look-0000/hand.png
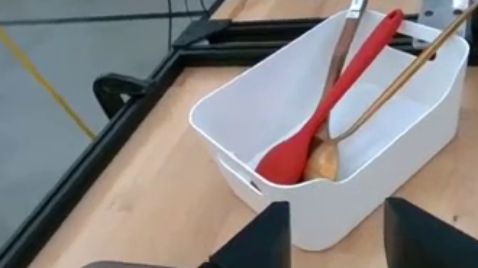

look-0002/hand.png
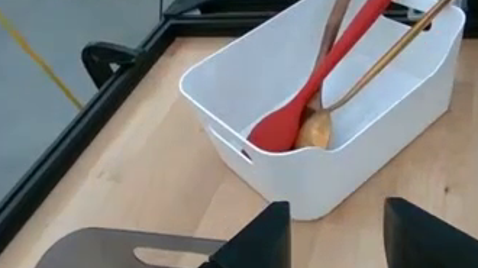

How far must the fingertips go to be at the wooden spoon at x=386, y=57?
0.26 m.
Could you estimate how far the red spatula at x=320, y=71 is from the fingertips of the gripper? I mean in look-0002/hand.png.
0.27 m.
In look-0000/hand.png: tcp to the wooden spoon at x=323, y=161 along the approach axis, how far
0.23 m.
